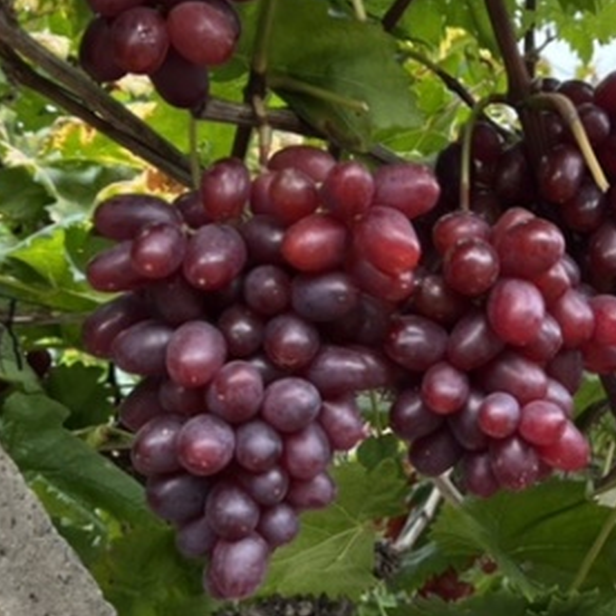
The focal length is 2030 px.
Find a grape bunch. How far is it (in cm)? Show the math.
Location: (253, 340)
Edge pixels: (208, 590), (306, 148)
Size in the image = sqrt((306 - 208)**2 + (590 - 148)**2) = 453 px
Physical size ~ 15.9 cm
Distance from the camera = focal length * physical size / size in the image = 2030 * 15.9 / 453 = 71.3 cm
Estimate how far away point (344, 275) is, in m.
0.72
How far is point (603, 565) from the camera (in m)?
1.08
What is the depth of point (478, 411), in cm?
73.1
